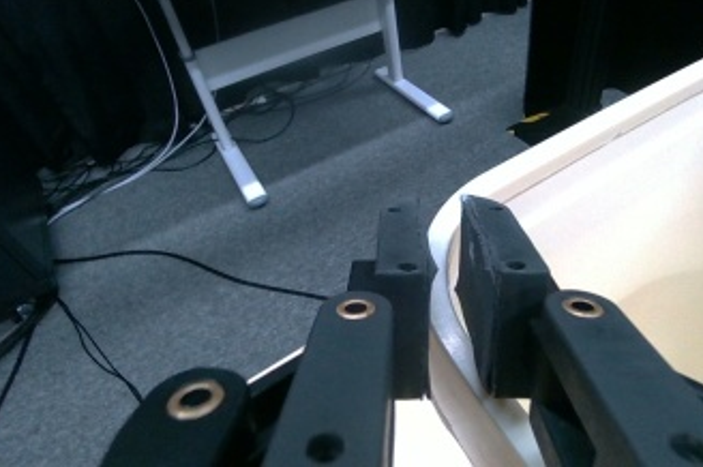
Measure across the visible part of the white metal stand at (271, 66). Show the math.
Physical size ≈ 79.0 cm
Edge pixels: (199, 97), (395, 16)
Size in pixels = √((395 − 199)² + (97 − 16)²) = 212 px
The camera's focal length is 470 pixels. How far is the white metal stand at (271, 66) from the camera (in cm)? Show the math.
Depth = focal length × physical size ÷ size in pixels = 470 × 79.0 ÷ 212 = 175.1 cm
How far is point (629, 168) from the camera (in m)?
0.17
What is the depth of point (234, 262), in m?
1.35
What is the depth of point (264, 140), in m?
1.79
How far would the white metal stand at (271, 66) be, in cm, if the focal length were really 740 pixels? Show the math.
Depth = focal length × physical size ÷ size in pixels = 740 × 79.0 ÷ 212 = 275.8 cm
